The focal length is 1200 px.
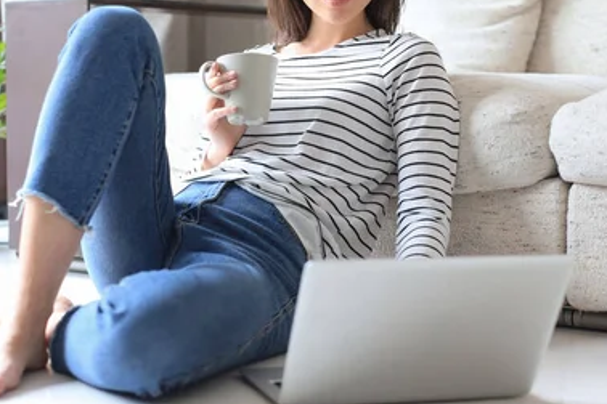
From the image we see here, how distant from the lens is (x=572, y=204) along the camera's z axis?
1.88m

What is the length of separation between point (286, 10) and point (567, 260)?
2.49 ft

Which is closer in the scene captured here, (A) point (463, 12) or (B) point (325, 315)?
(B) point (325, 315)

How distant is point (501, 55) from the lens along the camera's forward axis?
103 inches

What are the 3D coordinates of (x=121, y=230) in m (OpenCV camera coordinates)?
(-0.23, 0.04, 1.52)

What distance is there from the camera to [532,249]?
1.94 m

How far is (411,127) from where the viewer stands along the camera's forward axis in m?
1.71

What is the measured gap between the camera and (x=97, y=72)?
1.43 meters

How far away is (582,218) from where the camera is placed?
1.87 m

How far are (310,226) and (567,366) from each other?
1.38ft

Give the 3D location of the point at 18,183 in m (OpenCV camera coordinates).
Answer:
(-0.62, -0.04, 2.63)

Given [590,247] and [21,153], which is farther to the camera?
[21,153]

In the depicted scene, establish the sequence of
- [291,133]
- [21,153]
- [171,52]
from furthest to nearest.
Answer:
[171,52] > [21,153] > [291,133]

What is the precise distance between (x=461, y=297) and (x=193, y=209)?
1.44ft

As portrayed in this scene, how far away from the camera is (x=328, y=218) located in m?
1.64

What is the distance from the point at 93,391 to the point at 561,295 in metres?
0.57

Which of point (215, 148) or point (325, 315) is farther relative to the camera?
point (215, 148)

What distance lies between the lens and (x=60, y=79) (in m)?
1.43

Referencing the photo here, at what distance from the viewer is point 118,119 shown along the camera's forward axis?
144 cm

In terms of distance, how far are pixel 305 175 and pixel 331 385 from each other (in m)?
0.38

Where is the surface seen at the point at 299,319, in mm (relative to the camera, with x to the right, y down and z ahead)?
(-4, 125, 1273)

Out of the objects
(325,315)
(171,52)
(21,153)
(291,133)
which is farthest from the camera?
(171,52)

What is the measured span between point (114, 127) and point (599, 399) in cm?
68
